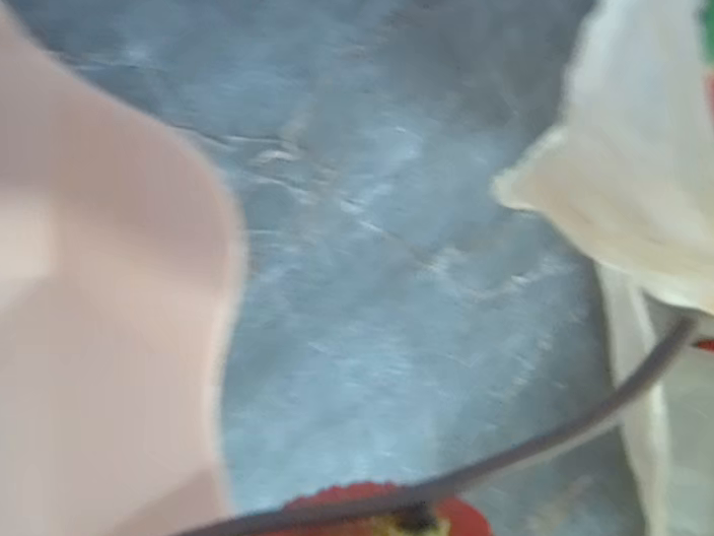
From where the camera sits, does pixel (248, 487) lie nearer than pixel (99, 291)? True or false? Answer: False.
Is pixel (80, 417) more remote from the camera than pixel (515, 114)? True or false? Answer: False.
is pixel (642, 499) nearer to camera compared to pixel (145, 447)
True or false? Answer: False.
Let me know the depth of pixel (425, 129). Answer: 9.4 inches.
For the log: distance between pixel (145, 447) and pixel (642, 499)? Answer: 8.1 inches.
